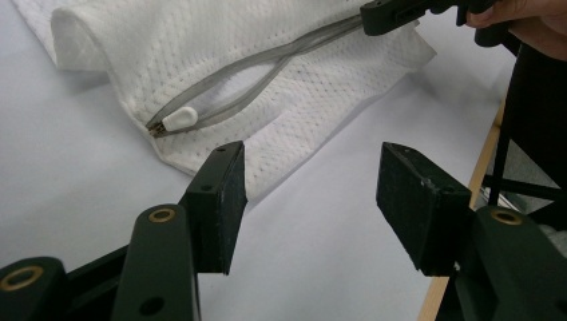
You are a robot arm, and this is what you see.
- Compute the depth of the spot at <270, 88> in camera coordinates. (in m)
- 0.219 m
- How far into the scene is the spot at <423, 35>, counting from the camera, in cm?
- 33.5 cm
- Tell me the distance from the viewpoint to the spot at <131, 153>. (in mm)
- 167 mm
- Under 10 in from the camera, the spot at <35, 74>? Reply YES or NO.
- YES
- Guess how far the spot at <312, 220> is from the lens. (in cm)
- 19.0 cm
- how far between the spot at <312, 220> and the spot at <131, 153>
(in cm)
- 11.7 cm
